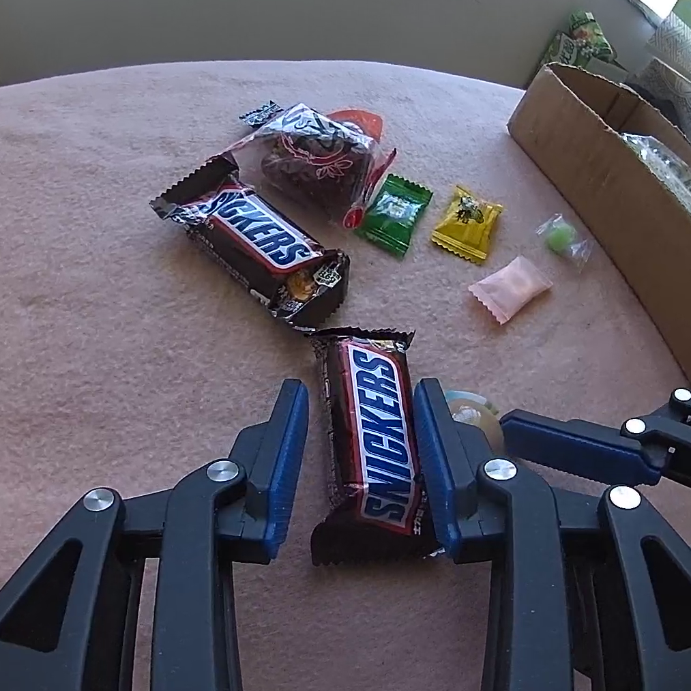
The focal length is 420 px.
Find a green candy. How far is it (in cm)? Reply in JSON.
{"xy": [395, 214], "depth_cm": 18.8}
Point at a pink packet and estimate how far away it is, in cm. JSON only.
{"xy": [509, 289], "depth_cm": 18.0}
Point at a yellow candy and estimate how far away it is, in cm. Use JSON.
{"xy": [468, 224], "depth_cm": 19.5}
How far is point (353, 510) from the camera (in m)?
0.095
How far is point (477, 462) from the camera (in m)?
0.083
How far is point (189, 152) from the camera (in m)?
0.184
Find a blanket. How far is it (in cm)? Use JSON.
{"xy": [28, 274], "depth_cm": 12.5}
